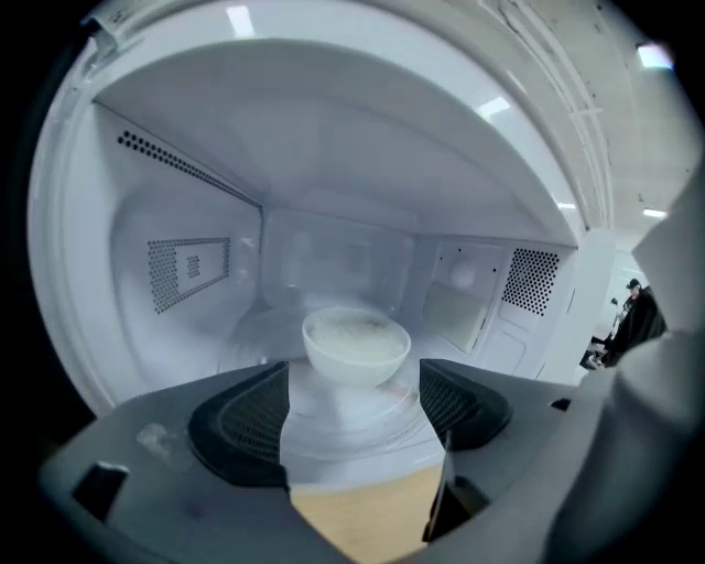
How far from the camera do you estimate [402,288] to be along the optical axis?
1.087ft

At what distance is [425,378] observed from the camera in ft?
0.250

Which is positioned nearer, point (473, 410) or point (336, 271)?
point (473, 410)

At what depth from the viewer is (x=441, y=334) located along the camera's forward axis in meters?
0.233

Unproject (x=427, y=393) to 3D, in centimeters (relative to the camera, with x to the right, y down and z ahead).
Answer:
(3.8, 6.0, 7.3)

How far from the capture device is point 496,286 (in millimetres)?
160

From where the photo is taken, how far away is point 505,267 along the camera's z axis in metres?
0.151

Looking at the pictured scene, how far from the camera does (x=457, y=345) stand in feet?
0.661

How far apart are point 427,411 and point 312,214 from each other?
28.5 centimetres

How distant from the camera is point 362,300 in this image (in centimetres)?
32.5

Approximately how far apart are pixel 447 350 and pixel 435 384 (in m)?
0.186

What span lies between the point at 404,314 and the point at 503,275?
0.657 feet

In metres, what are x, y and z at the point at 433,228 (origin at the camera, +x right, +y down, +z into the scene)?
(0.125, -0.083, 0.248)

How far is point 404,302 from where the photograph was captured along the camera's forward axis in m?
0.328

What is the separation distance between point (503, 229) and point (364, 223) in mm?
209

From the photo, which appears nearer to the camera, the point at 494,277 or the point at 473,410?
the point at 473,410

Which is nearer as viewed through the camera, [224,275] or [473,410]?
[473,410]

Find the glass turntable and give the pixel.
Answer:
(362, 409)

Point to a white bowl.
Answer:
(356, 343)
